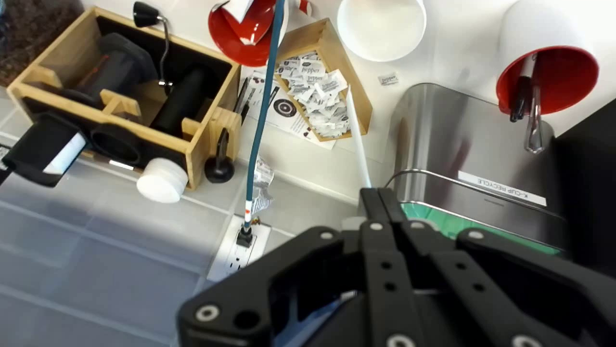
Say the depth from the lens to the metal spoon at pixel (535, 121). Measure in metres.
0.39 m

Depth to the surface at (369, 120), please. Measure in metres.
0.58 m

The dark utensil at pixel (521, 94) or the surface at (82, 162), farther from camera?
the surface at (82, 162)

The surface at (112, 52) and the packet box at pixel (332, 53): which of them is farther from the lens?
the surface at (112, 52)

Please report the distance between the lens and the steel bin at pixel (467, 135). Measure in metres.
0.49 m

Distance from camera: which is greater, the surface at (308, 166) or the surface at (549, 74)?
the surface at (308, 166)

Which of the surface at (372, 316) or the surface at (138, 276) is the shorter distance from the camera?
the surface at (372, 316)

